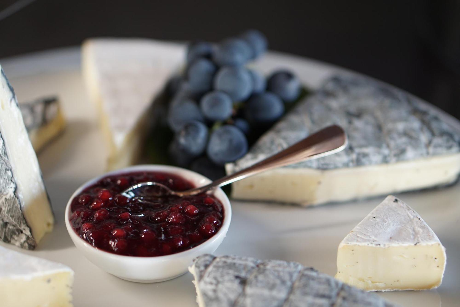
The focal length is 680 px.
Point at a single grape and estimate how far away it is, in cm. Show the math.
Position in the image: (226, 144)
Edges: (208, 157), (242, 133)
Size in pixels = sqrt((242 - 208)^2 + (157 - 133)^2) = 42 px
Real size: about 2.2 cm
Depth = focal length * real size / size in pixels = 680 * 2.2 / 42 = 35.6 cm
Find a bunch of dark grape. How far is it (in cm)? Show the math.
Position in the image: (225, 103)
Edges: (182, 166), (266, 39)
Size in pixels = sqrt((266 - 182)^2 + (166 - 39)^2) = 152 px
Real size: about 8.8 cm
Depth = focal length * real size / size in pixels = 680 * 8.8 / 152 = 39.4 cm
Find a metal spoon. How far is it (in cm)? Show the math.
Position in the image: (281, 158)
Edges: (121, 193), (346, 138)
Size in pixels = sqrt((346 - 121)^2 + (193 - 138)^2) = 232 px
Real size: about 11.8 cm
Depth = focal length * real size / size in pixels = 680 * 11.8 / 232 = 34.6 cm
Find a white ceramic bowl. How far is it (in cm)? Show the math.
Position in the image: (151, 262)
Edges: (87, 257), (230, 214)
Size in pixels = sqrt((230 - 87)^2 + (257 - 214)^2) = 149 px
Real size: about 6.5 cm
Depth = focal length * real size / size in pixels = 680 * 6.5 / 149 = 29.7 cm
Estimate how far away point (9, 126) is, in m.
0.302
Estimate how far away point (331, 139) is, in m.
0.350
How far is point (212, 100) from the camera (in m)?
0.374
